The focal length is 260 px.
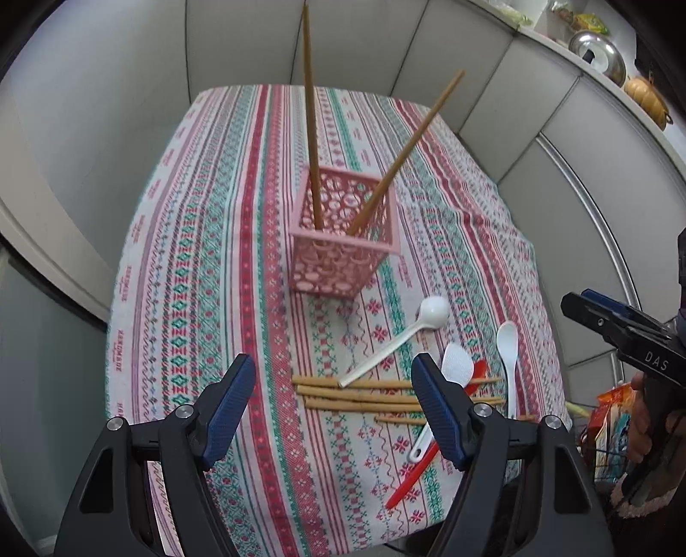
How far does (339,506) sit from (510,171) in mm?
1112

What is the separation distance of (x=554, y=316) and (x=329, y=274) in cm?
85.5

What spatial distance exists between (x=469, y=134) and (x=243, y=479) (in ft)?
4.52

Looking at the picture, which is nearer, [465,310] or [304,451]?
[304,451]

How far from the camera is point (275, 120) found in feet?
1.26

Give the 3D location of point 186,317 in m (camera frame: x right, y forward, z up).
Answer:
(-0.141, 0.221, -0.027)

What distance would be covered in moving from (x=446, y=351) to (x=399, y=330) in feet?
0.18

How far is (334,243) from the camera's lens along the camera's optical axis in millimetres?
177

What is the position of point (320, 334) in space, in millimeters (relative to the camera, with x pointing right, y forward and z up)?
(-14, 246, -42)

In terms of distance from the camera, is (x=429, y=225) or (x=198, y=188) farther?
(x=429, y=225)

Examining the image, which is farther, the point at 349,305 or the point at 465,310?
the point at 465,310

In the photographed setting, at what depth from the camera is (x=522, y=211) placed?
2.492 feet

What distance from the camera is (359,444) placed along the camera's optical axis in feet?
0.68

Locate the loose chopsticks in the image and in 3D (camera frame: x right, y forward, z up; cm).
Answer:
[356,395], at (1.9, 22.4, -9.6)

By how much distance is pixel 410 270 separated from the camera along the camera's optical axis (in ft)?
0.98

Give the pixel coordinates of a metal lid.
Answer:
(598, 55)

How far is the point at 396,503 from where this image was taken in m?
0.18

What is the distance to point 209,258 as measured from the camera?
0.25 meters

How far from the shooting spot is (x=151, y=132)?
50.7 cm
